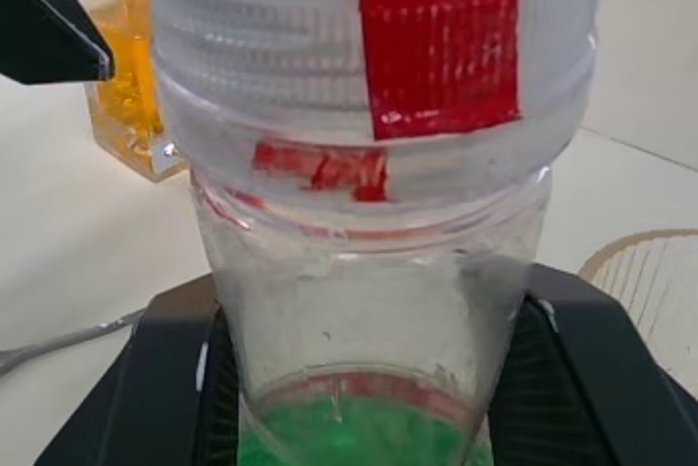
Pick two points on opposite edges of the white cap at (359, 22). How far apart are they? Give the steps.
Actual size ≈ 3.4 cm
Opposite edges: (154, 22), (593, 22)
Size in pixels = 593 - 154 = 439 px
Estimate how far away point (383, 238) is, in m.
0.065
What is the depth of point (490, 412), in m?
0.088
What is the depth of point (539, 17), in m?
0.058
